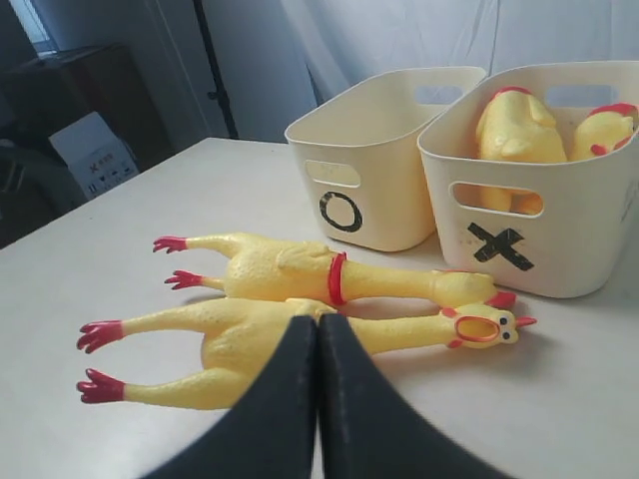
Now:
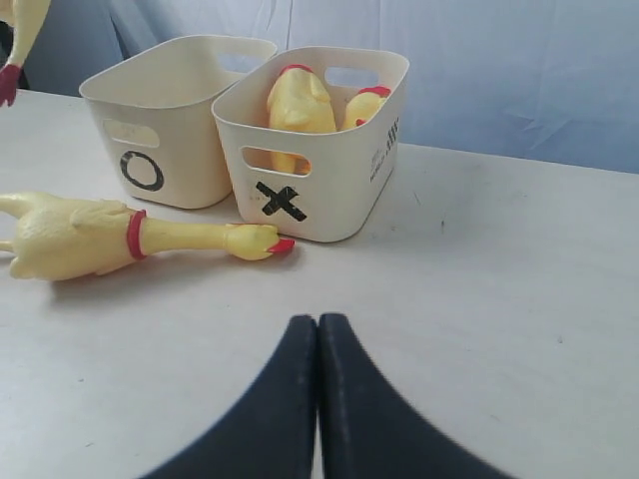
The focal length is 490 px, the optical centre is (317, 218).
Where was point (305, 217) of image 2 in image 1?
[531, 265]
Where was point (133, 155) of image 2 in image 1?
[332, 195]
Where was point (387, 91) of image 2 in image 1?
[632, 108]
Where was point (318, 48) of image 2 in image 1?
[536, 67]
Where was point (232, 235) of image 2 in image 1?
[440, 283]
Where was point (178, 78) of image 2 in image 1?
[375, 115]
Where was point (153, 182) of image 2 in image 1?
[351, 223]
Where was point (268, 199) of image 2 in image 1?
[482, 243]
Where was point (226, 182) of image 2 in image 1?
[428, 222]
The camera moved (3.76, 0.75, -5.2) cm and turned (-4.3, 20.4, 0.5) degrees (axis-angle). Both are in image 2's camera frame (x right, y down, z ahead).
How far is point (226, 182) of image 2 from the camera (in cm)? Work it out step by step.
In image 1: (428, 222)
Lens distortion: small
Without the rotation = (428, 222) rotated by (4.3, -20.4, -0.5) degrees = (251, 185)
Shift in x = 251 − 226 = 25 px
Pixels from centre = 251 − 317 = -66 px
Depth = (focal length × move right − pixels from centre × move ahead) / shift = (490 × 3.76 − (-66) × (-5.2)) / 25 = (1842.4 − 343.2) / 25 = 1499.2 / 25 = 60.0 cm
